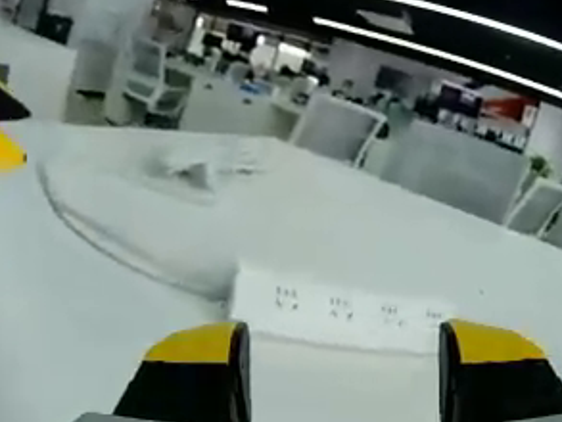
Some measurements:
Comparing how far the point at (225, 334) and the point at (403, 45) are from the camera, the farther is the point at (403, 45).
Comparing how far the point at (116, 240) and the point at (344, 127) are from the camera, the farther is the point at (344, 127).
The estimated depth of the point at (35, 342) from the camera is 215 mm.
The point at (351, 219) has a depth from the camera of 668 mm.
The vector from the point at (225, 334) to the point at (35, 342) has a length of 186 mm.
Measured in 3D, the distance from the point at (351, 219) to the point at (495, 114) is 4007 mm.
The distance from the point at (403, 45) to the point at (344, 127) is 2713 mm.
